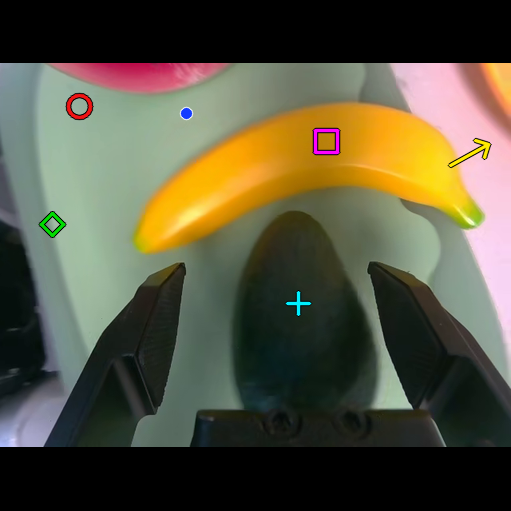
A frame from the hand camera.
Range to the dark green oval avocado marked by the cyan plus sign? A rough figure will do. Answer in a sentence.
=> That's 14 centimetres.
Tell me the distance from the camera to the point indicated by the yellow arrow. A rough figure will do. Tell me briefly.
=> Somewhere near 15 centimetres.
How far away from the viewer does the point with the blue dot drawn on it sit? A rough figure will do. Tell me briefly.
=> About 17 centimetres.
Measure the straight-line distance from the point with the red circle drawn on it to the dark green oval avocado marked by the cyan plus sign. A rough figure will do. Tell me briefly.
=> Close to 16 centimetres.
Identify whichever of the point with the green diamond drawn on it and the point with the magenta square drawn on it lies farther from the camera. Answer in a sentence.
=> The point with the green diamond drawn on it, it's more distant.
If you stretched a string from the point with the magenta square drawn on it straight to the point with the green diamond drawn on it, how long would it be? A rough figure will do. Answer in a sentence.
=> That's roughly 15 centimetres.
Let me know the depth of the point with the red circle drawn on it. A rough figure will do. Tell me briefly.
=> 17 centimetres, roughly.
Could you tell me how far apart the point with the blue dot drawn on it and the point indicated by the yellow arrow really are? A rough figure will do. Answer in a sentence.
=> I'd say 15 centimetres.
